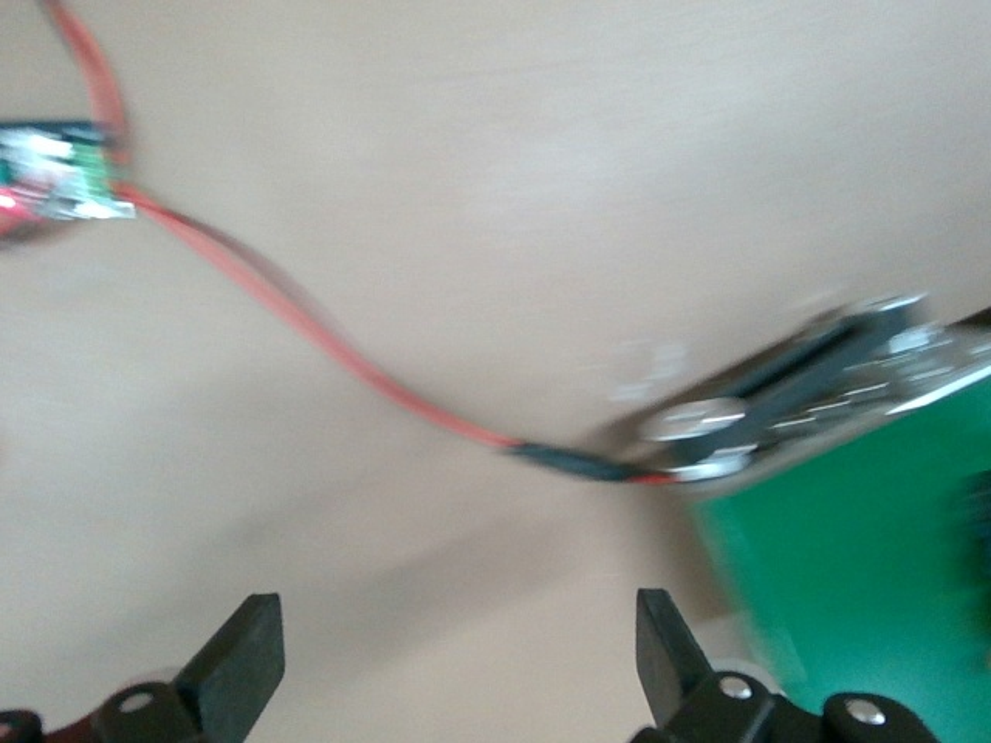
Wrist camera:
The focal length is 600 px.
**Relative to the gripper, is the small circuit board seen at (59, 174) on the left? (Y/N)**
Y

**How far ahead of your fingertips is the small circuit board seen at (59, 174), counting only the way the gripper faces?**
74 millimeters

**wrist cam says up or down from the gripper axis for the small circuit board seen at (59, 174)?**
up

